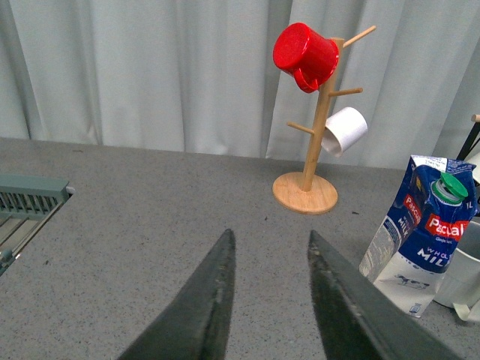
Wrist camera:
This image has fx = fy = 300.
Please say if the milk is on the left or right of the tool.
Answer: Right
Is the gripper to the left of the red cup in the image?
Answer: Yep
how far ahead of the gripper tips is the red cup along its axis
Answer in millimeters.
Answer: 353 millimetres
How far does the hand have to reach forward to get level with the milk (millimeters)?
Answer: 162 millimetres
